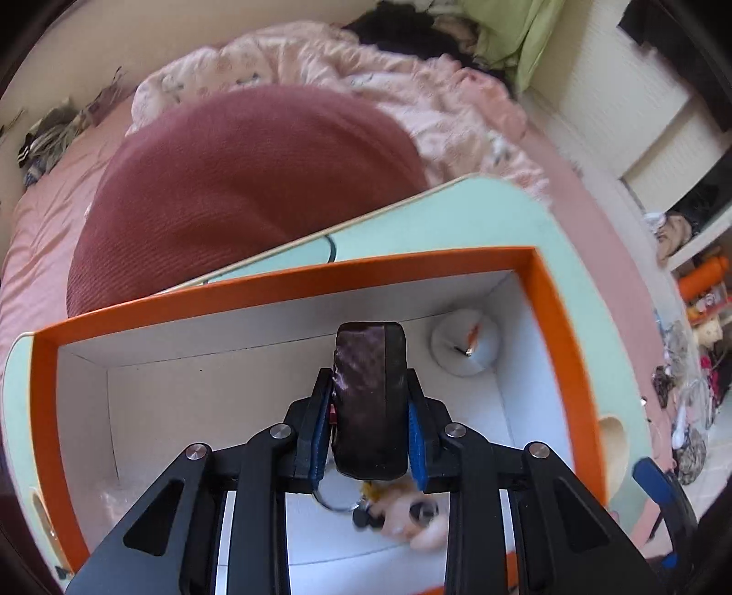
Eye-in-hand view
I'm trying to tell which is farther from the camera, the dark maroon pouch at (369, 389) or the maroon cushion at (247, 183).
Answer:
the maroon cushion
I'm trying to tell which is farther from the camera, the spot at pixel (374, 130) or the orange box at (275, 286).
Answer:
the spot at pixel (374, 130)
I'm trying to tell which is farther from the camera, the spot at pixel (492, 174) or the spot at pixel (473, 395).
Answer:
the spot at pixel (492, 174)
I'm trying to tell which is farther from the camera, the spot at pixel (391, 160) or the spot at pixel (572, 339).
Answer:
the spot at pixel (391, 160)
